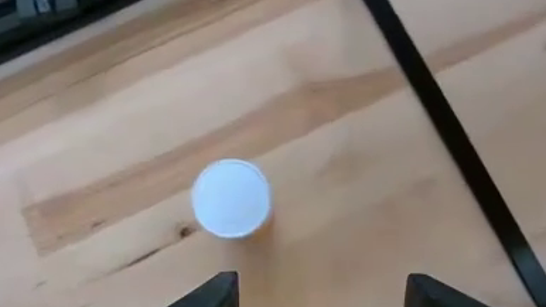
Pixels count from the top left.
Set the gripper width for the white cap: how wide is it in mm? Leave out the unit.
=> 26
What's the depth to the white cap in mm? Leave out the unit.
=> 151
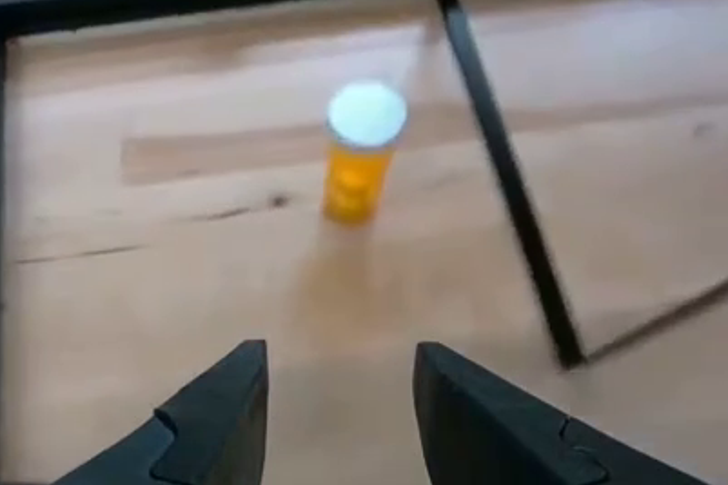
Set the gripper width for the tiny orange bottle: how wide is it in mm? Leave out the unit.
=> 21
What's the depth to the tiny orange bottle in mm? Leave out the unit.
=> 196
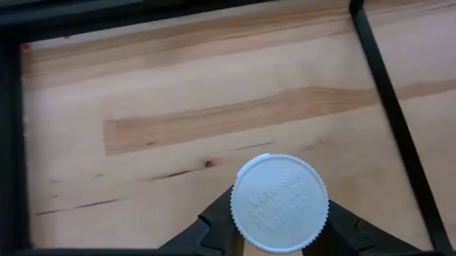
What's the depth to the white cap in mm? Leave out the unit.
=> 71
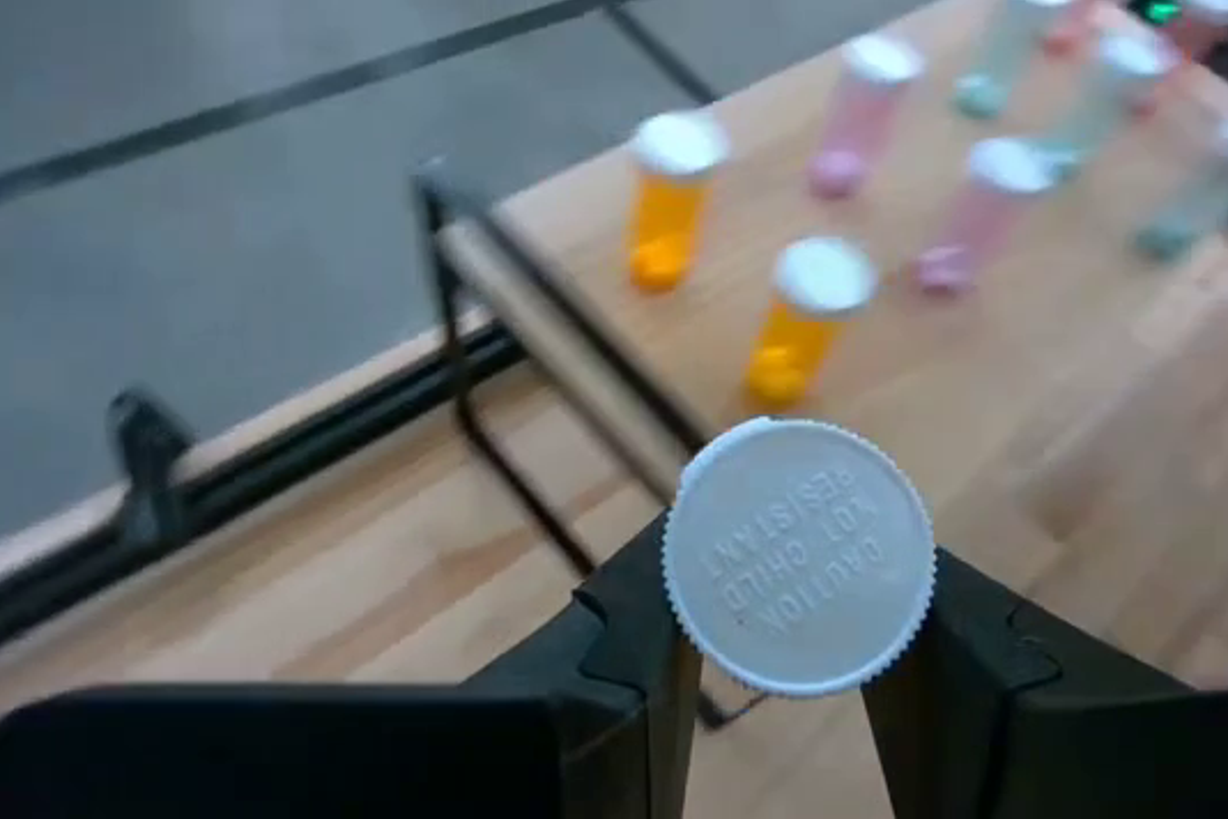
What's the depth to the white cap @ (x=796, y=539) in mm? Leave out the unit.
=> 72
